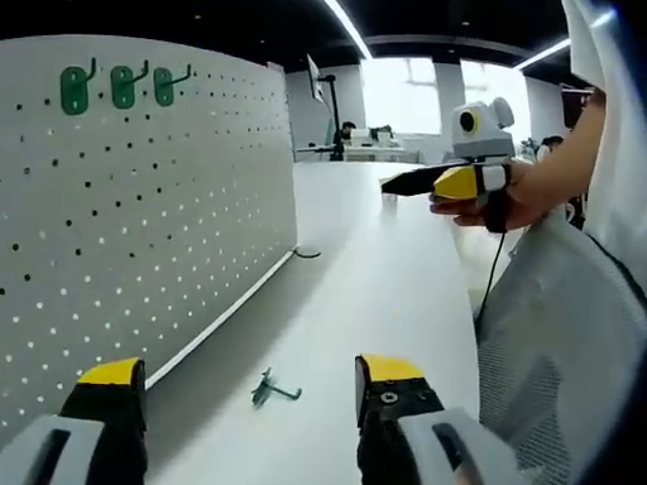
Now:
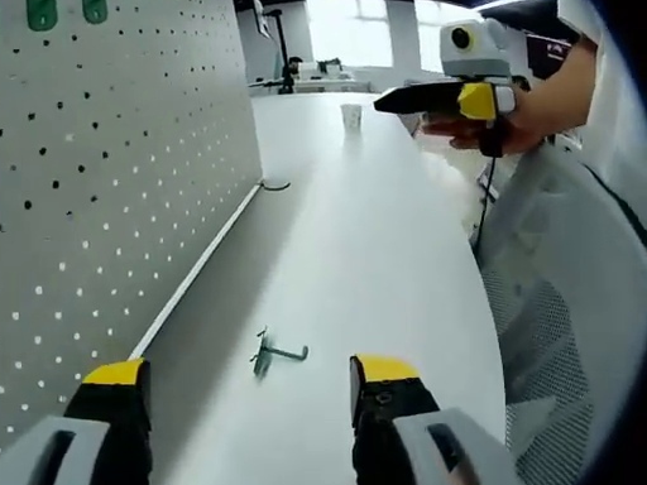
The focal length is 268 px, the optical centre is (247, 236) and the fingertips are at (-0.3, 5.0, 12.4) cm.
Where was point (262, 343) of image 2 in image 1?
[264, 380]
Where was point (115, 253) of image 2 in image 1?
[143, 300]
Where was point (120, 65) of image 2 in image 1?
[182, 141]
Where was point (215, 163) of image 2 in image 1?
[253, 228]
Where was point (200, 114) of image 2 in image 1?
[245, 185]
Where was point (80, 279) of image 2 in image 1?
[109, 316]
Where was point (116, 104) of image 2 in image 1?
[177, 174]
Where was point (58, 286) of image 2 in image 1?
[90, 317]
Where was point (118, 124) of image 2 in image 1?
[176, 190]
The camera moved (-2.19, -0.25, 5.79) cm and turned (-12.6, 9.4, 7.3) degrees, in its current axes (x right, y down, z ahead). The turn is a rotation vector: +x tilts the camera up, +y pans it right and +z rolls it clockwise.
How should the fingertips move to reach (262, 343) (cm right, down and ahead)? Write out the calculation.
Match in image 1: (264, 380)
Lens distortion: too large to triangulate
Depth ≈ 22.0 cm
Right of the camera ≈ 1.4 cm
Down from the camera ≈ 9.4 cm
From the fingertips = (right, down, depth) - fingertips = (1.4, 9.4, 22.0) - (-0.3, 5.0, 12.4) = (1.7, 4.4, 9.6) cm
Would the fingertips close on that exact spot? no
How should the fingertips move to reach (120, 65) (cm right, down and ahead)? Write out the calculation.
Match in image 1: (182, 141)
Lens distortion: too large to triangulate
Depth ≈ 17.3 cm
Right of the camera ≈ -10.7 cm
Down from the camera ≈ -14.5 cm
From the fingertips = (right, down, depth) - fingertips = (-10.7, -14.5, 17.3) - (-0.3, 5.0, 12.4) = (-10.4, -19.5, 4.9) cm
Would the fingertips close on that exact spot? no
